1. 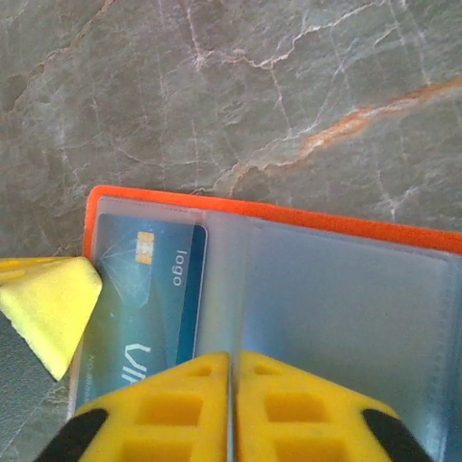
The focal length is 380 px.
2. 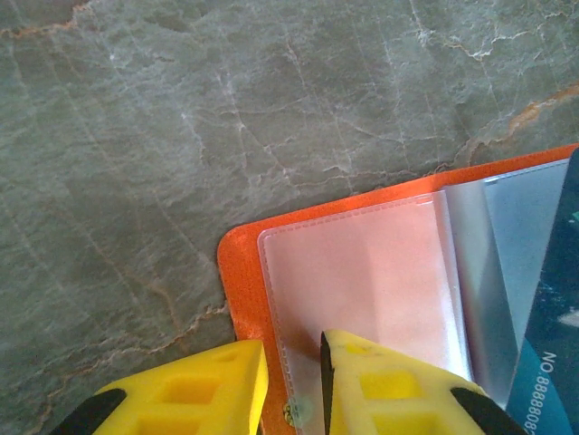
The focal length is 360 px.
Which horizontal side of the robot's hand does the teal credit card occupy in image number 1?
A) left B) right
A) left
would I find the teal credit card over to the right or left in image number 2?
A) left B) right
B) right
